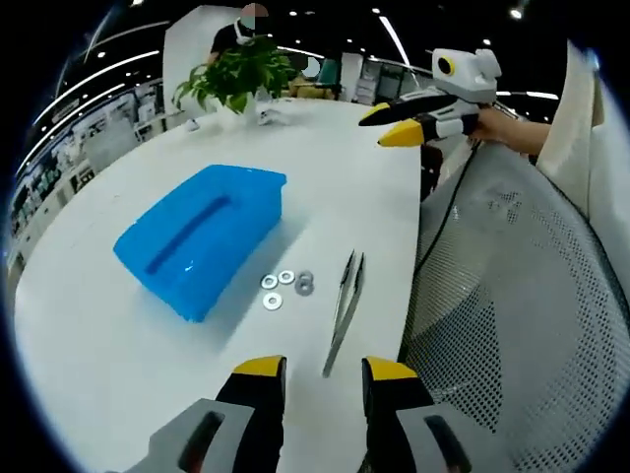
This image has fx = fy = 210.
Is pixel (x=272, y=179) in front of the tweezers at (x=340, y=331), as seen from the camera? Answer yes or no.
no
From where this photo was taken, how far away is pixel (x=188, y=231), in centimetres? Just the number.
20.7
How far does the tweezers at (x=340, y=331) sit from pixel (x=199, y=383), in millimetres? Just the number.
119
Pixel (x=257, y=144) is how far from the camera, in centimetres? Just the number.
42.6
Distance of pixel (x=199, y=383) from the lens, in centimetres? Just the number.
11.1
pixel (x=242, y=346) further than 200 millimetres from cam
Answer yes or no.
no
